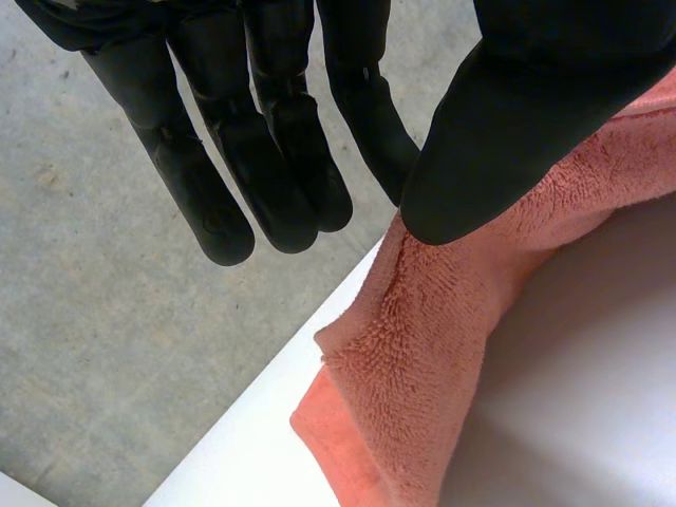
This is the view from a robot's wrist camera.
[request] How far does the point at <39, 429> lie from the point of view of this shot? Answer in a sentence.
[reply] In camera coordinates, the point at <39, 429> has a depth of 0.562 m.
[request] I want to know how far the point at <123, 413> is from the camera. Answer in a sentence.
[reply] From the viewpoint of this photo, the point at <123, 413> is 0.596 m away.
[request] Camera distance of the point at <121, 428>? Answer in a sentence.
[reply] The depth of the point at <121, 428> is 0.597 m.
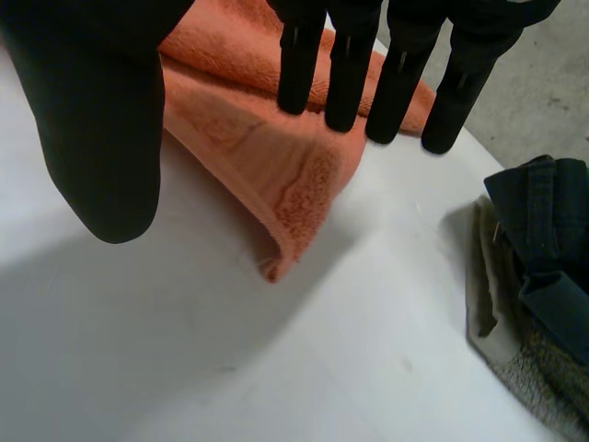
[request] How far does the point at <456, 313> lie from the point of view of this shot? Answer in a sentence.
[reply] In camera coordinates, the point at <456, 313> has a depth of 0.225 m.
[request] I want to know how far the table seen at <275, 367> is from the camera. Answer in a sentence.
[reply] From the viewpoint of this photo, the table seen at <275, 367> is 0.135 m away.
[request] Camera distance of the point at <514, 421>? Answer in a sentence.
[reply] The depth of the point at <514, 421> is 0.194 m.
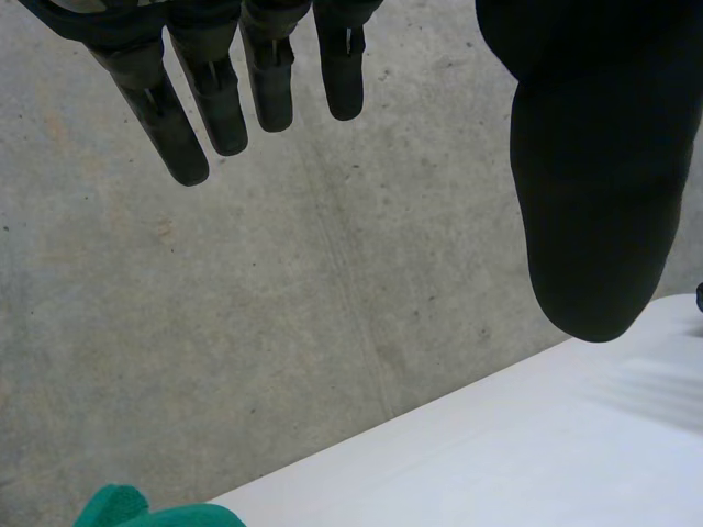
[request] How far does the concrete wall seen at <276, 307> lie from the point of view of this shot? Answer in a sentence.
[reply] In camera coordinates, the concrete wall seen at <276, 307> has a depth of 0.687 m.
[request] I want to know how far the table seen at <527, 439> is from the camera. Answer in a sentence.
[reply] From the viewpoint of this photo, the table seen at <527, 439> is 0.511 m away.
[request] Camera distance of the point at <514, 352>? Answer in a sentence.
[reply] The depth of the point at <514, 352> is 0.796 m.
